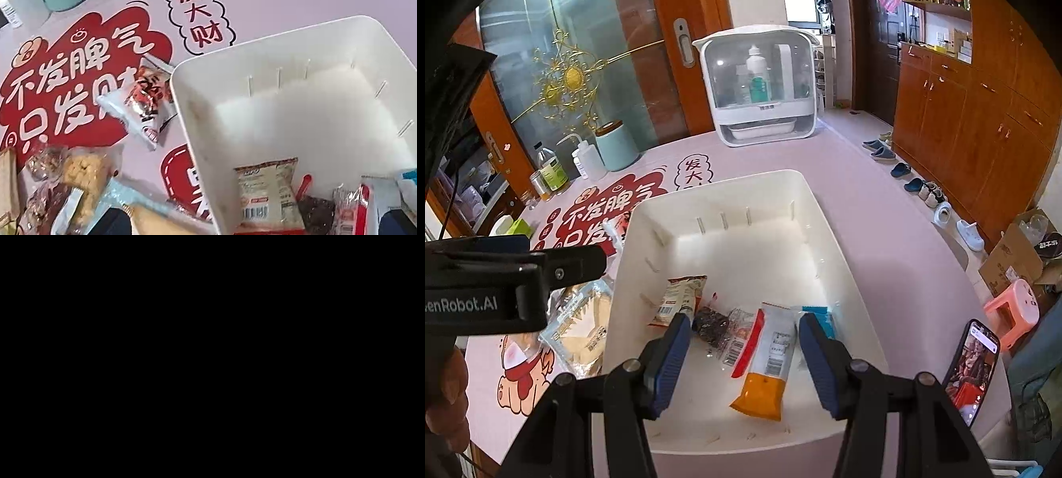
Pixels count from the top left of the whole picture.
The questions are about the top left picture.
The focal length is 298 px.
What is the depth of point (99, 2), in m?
0.481
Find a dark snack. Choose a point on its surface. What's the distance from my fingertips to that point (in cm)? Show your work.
Where the fingertips would meet: pixel (250, 205), depth ~ 13.1 cm
Dark snack: pixel (314, 214), depth ~ 27.9 cm
Ahead = object depth - fingertip depth = 27.9 - 13.1 = 14.8 cm
Right of the fingertips ~ 6.2 cm
Down from the fingertips ~ 5.1 cm
Total distance = sqrt(ahead**2 + right**2 + down**2) = sqrt(14.8**2 + 6.2**2 + 5.1**2) = 16.8 cm
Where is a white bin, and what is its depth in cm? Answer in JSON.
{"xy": [355, 33], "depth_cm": 33.1}
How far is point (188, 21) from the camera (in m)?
0.438
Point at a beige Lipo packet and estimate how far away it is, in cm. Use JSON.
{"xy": [267, 197], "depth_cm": 28.1}
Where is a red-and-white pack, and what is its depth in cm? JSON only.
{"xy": [143, 100], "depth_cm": 30.5}
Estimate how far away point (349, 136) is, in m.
0.336
